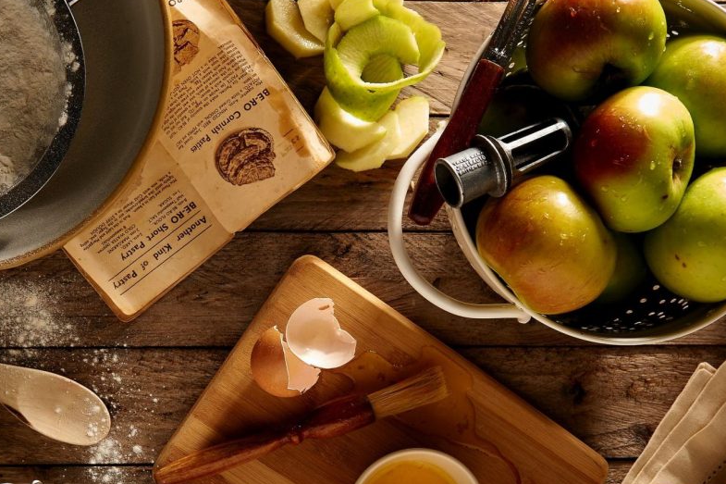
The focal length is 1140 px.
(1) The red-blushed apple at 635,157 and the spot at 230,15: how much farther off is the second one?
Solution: 5.1 inches
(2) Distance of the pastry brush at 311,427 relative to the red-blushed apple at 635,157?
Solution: 10.7 inches
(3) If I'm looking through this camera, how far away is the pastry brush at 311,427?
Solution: 29.2 inches
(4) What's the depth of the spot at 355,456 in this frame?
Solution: 30.3 inches
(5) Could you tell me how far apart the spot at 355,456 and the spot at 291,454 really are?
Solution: 1.7 inches
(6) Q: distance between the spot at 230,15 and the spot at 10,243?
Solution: 8.4 inches
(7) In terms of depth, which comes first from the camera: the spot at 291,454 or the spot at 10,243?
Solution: the spot at 10,243
